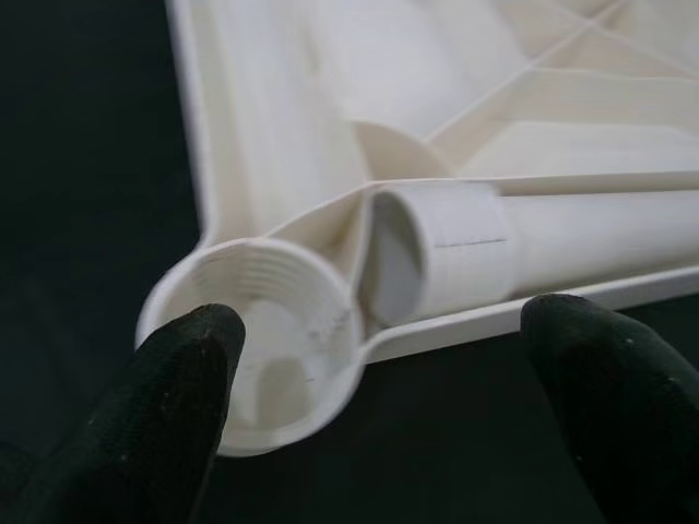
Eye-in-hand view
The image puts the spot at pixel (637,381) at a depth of 6.6 cm.
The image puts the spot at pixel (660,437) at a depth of 6.1 cm.
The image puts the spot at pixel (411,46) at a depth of 24.3 cm.
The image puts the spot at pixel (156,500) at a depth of 6.2 cm.
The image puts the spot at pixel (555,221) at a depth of 18.1 cm.
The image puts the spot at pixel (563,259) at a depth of 16.9 cm.
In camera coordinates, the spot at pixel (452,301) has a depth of 13.8 cm.
